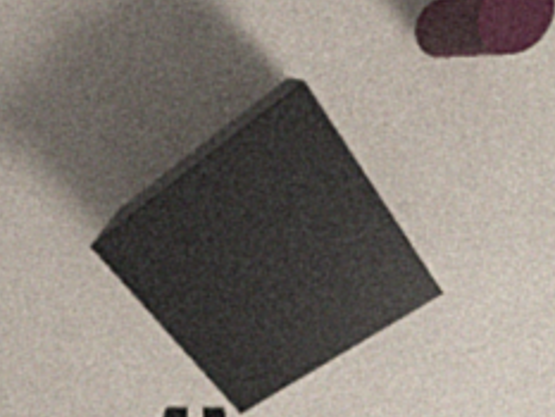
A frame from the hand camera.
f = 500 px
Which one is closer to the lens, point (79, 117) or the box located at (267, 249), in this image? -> box located at (267, 249)
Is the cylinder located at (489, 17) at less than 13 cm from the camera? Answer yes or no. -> No.
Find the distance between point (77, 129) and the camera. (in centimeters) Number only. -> 21.1
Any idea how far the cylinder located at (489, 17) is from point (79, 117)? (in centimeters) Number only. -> 15.4
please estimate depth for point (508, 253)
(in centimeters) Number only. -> 24.6
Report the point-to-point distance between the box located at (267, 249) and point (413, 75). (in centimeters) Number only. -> 9.9
